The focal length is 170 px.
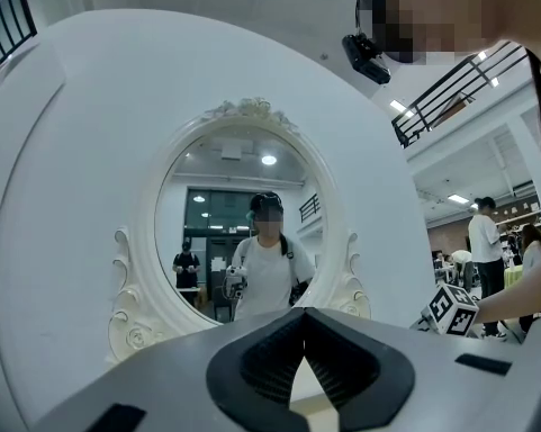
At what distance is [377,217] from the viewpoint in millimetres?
537

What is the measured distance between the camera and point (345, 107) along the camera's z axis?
0.730 meters

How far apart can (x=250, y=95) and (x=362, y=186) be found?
52.8 cm

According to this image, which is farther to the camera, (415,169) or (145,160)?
(415,169)

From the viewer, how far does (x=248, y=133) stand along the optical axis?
52.8cm

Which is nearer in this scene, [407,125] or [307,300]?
[307,300]

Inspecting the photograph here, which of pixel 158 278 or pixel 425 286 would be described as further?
pixel 425 286

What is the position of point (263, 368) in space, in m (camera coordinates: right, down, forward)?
(-0.006, 0.071, 0.063)

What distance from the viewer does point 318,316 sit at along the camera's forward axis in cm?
9.0

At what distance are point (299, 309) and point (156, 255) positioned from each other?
37.1 centimetres

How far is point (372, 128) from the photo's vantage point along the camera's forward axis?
75.6 centimetres

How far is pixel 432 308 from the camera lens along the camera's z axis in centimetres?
21.0

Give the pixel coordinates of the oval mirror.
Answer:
[251, 226]

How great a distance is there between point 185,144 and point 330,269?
51.2 cm

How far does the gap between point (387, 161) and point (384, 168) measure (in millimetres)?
81

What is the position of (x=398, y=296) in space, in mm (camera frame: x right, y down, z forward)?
(451, 292, 464)

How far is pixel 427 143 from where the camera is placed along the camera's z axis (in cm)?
185.6

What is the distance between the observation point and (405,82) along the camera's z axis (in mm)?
2641
